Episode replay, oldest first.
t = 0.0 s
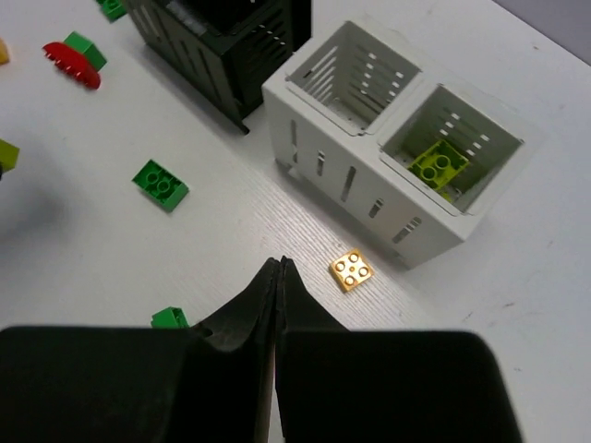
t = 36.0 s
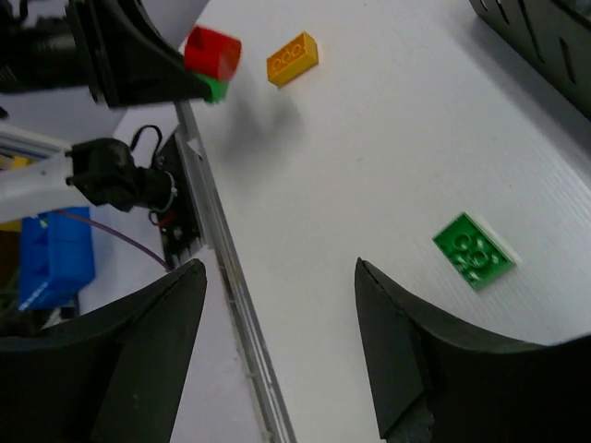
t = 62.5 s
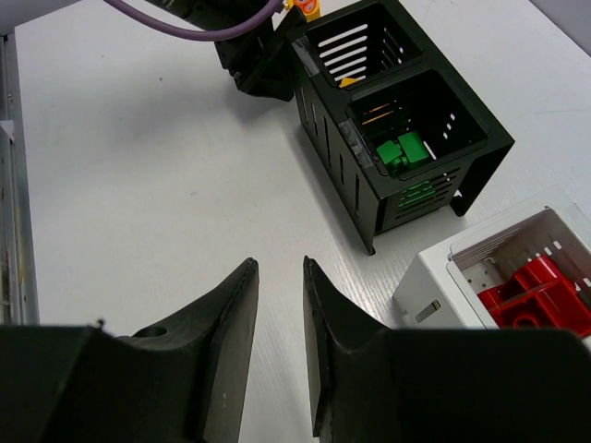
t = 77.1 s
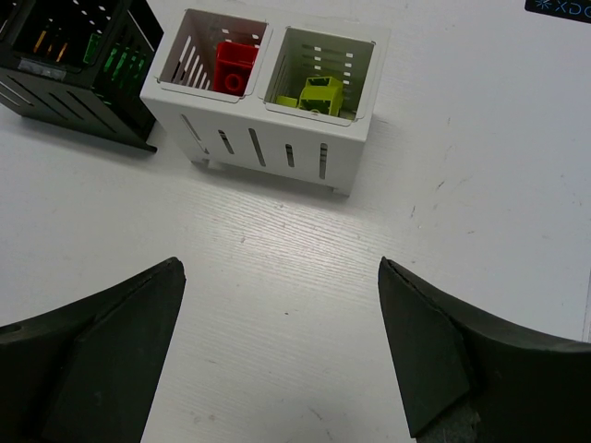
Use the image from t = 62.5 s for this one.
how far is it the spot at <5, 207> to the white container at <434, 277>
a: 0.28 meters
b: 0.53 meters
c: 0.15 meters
b
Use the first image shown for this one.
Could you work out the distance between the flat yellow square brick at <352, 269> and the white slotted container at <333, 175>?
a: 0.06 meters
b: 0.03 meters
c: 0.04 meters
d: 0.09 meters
d
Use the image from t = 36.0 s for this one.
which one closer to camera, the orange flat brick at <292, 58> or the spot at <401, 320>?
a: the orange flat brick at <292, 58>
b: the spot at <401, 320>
b
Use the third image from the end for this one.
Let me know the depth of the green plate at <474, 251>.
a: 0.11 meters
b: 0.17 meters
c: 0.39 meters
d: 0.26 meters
d
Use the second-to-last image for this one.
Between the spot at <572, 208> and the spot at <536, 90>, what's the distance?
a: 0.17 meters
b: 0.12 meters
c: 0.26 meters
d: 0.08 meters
c
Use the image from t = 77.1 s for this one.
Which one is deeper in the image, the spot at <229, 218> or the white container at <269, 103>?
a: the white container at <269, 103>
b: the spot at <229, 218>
b
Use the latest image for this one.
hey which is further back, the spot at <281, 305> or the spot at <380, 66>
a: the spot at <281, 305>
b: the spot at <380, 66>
a
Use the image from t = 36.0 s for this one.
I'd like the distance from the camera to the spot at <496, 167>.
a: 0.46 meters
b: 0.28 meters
b
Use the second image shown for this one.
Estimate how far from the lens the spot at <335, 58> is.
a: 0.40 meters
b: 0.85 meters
a
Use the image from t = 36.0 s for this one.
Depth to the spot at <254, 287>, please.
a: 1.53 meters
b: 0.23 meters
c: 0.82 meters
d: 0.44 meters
d
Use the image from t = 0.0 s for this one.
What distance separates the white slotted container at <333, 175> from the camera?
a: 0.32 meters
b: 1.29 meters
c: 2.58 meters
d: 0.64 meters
a
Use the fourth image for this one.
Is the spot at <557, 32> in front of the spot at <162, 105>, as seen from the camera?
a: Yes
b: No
b
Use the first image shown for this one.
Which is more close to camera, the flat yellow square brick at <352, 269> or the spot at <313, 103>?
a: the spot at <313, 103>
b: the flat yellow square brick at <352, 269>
a
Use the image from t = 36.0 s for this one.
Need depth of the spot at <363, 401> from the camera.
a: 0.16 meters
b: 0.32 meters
b
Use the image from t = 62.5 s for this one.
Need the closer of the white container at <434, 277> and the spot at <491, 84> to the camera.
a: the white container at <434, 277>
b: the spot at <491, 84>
a
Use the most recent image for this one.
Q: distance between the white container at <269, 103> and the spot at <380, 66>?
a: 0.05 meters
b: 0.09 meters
b
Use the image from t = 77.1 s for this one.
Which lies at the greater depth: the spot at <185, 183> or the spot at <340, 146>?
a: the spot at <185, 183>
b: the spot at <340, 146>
a
